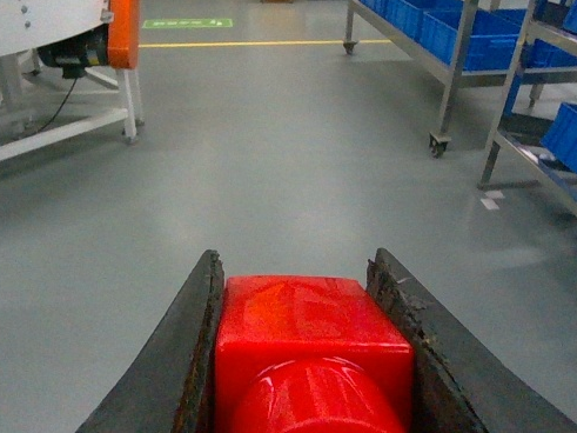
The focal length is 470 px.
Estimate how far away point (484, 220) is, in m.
1.753
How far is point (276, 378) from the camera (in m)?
0.071
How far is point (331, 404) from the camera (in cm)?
6.4
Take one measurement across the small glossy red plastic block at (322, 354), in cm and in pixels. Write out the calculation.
Physical span ~ 2.9 cm
Edge pixels: (216, 354), (413, 354)
Span in pixels = 413 - 216 = 197 px
